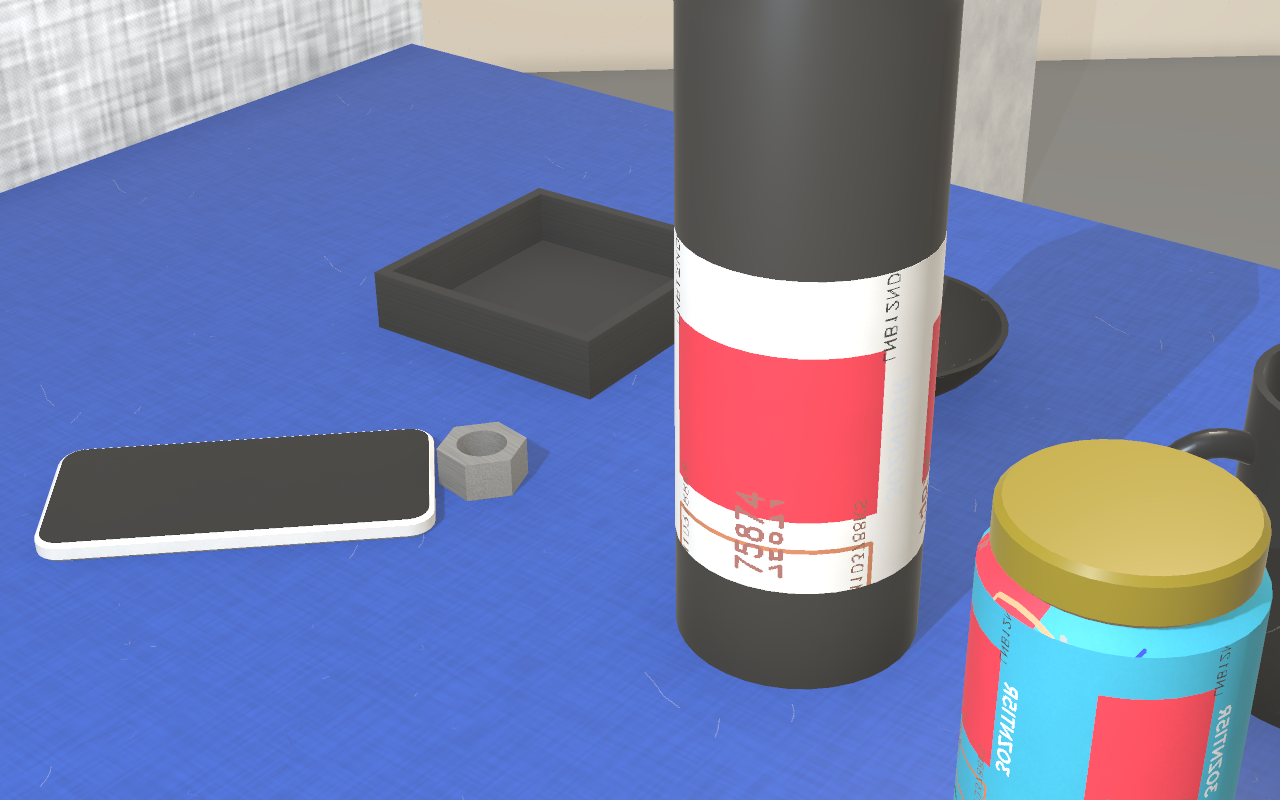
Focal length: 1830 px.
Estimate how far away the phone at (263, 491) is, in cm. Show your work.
True span ≈ 15.4 cm
Edges: (44, 507), (434, 480)
Span in pixels = √((434 - 44)² + (507 - 480)²) = 391 px
Depth = focal length × true span / span in pixels = 1830 × 15.4 / 391 = 72.1 cm
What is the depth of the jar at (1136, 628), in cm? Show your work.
True span ≈ 7.1 cm
Edges: (970, 613), (1263, 640)
Span in pixels = √((1263 - 970)² + (640 - 613)²) = 294 px
Depth = focal length × true span / span in pixels = 1830 × 7.1 / 294 = 44.2 cm
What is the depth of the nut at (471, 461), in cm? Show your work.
True span ≈ 3.6 cm
Edges: (438, 465), (527, 457)
Span in pixels = √((527 - 438)² + (465 - 457)²) = 89 px
Depth = focal length × true span / span in pixels = 1830 × 3.6 / 89 = 74.0 cm
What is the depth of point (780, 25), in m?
0.520
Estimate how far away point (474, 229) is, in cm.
90.8
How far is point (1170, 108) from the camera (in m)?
3.316
